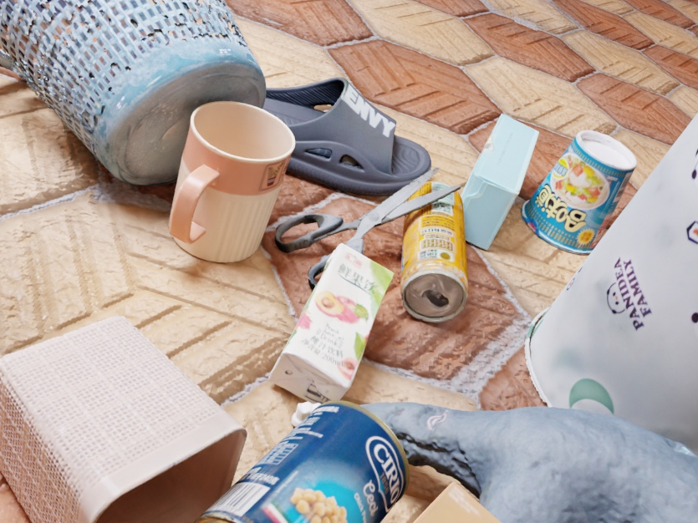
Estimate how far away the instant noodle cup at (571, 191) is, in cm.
83.8
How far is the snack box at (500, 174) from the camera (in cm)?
82.5
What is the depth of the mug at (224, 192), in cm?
60.8
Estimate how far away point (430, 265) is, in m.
0.665
